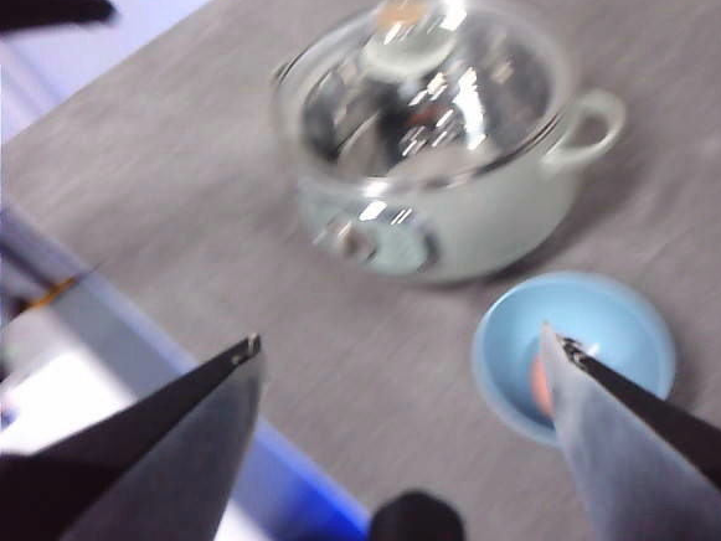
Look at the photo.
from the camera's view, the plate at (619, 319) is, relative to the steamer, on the right.
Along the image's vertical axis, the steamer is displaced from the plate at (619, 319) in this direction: up.
